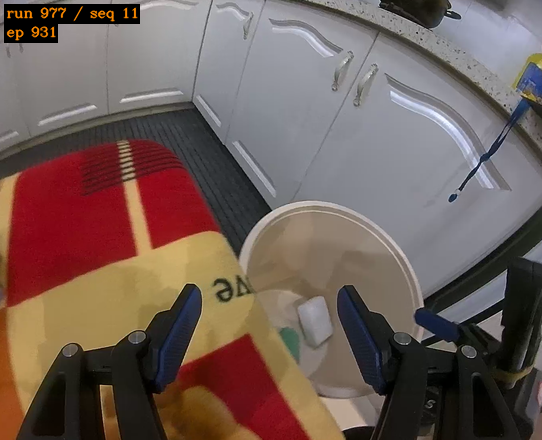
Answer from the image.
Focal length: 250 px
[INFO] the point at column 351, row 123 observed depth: 20 inches
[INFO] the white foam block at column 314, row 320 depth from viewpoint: 17 inches
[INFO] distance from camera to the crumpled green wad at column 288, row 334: 17 inches
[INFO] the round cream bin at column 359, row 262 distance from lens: 16 inches
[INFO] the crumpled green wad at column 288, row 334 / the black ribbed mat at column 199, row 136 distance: 39 inches
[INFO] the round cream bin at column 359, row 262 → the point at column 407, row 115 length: 12 inches
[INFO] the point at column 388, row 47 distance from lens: 14 inches
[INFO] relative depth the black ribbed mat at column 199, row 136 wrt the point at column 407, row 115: 28 inches
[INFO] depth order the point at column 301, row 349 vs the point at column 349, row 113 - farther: the point at column 349, row 113
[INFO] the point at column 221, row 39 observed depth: 33 inches
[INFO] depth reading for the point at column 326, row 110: 22 inches
